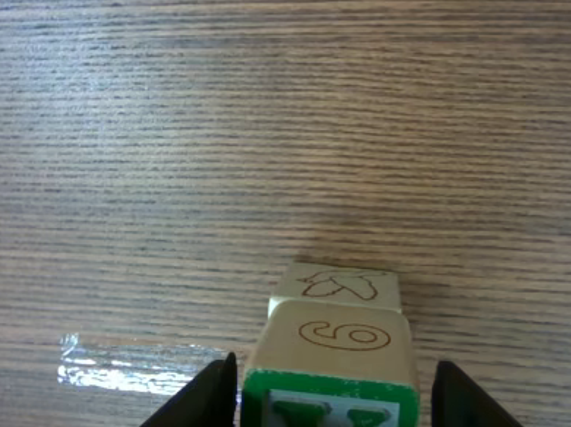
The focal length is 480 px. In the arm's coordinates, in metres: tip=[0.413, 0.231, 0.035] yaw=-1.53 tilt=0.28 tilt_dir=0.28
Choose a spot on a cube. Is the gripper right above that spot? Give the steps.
Cube: at (330, 408)
Spot straight below the gripper: (332, 383)
Error right in the picture ≈ 0.000 m
Error up in the picture ≈ 0.004 m
Picture right, in the arm's axes = (cos(yaw), sin(yaw)) = (cos(-1.53), sin(-1.53)) = (0.041, -0.999)
Picture up, in the arm's axes = (-sin(yaw), cos(yaw)) = (0.999, 0.041)
Move = error right × picture right + error up × picture up = 0.000 × (0.041, -0.999) + 0.004 × (0.999, 0.041) = (0.004, 0.000) m
New position = tip + move = (0.413, 0.231) + (0.004, 0.000) = (0.417, 0.231) m
Length of the move = √(0.004² + 0.000²) = 0.004 m
Lined up (within 0.02 m)? 0.004 < 0.02, so yes
